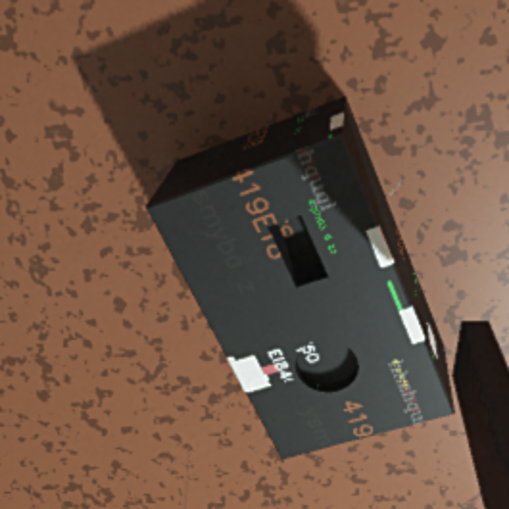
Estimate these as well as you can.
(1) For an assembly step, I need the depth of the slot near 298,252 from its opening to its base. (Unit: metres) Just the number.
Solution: 0.008
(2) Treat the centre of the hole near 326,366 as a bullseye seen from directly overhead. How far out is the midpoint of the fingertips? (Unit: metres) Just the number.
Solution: 0.027
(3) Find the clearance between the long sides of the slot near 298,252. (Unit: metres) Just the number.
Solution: 0.008
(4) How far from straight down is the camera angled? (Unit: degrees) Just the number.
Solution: 28
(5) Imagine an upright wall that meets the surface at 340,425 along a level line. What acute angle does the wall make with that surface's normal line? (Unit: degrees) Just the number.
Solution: 0
